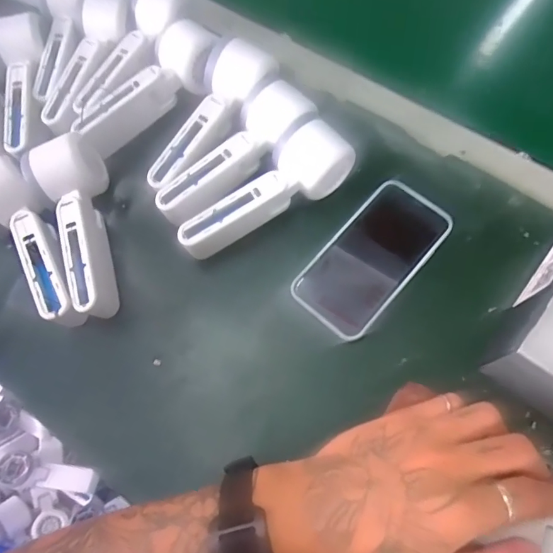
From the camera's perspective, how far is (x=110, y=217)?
16.30 inches

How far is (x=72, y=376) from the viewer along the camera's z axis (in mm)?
375

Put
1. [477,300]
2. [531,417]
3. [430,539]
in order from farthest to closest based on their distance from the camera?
[477,300] → [531,417] → [430,539]

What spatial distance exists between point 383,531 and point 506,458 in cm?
8.0

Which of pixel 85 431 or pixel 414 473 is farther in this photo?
pixel 85 431

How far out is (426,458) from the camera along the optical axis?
0.256 meters

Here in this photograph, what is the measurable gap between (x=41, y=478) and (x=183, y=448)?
53.1 centimetres

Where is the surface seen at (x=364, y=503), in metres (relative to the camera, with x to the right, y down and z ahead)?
(0.050, 0.128, 0.252)

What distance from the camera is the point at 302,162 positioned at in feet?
1.238

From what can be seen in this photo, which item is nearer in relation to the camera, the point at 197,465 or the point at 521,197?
the point at 197,465

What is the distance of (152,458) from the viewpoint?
35.1 cm

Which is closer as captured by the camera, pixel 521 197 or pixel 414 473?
pixel 414 473

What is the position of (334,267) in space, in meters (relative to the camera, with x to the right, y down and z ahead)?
(0.050, -0.007, 0.388)

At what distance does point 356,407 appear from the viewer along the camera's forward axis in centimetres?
36.0

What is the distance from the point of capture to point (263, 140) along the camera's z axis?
400 millimetres

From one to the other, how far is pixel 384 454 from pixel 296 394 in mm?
108

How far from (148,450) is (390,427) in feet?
0.628

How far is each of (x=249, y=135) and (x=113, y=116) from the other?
128 mm

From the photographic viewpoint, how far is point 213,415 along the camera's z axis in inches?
14.08

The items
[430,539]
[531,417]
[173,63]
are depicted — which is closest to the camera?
[430,539]

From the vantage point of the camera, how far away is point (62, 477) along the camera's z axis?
75.1 centimetres

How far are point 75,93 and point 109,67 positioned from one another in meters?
0.041

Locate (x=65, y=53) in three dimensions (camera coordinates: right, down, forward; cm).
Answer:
(-20.8, -22.0, 44.1)
